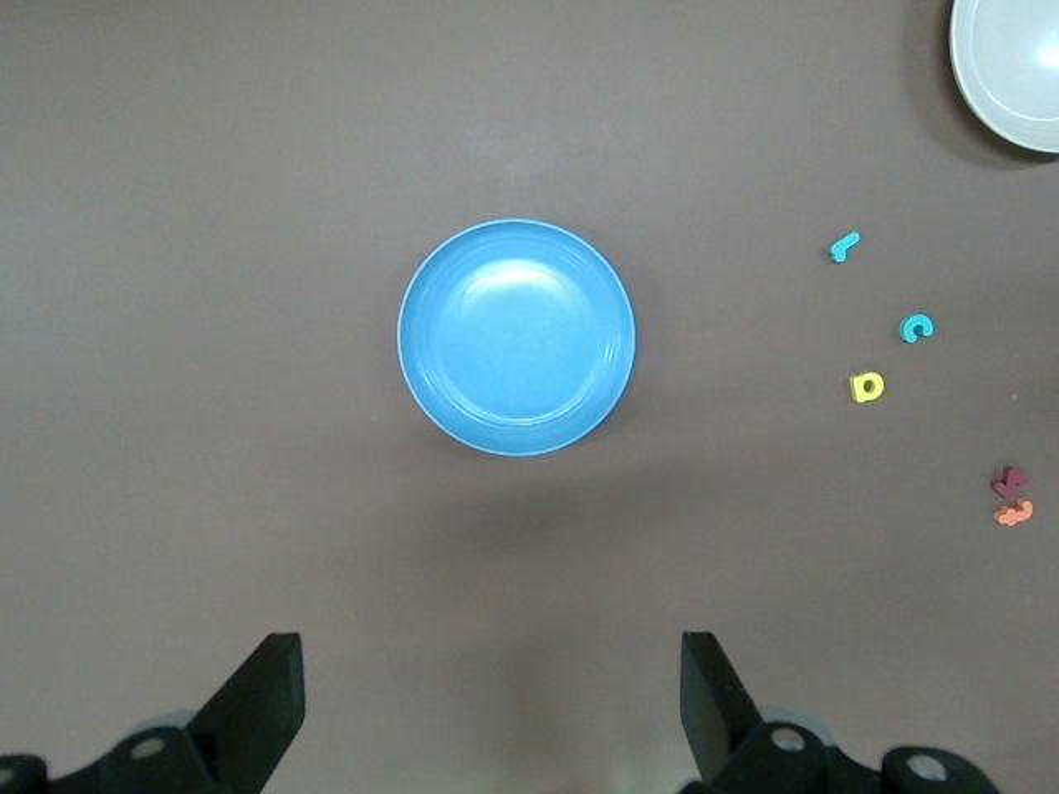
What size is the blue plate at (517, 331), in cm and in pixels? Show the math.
True size ≈ 19.6 cm
Edge pixels: (433, 253), (600, 420)
Size in the image = √((600 − 433)² + (420 − 253)²) = 236 px
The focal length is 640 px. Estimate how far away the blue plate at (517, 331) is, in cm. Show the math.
Distance from the camera = focal length × true size ÷ size in the image = 640 × 19.6 ÷ 236 = 53.2 cm
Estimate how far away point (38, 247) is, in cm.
54.3
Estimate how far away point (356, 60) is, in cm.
51.2
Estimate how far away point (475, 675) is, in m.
0.612
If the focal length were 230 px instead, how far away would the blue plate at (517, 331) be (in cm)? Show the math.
Distance from the camera = focal length × true size ÷ size in the image = 230 × 19.6 ÷ 236 = 19.1 cm
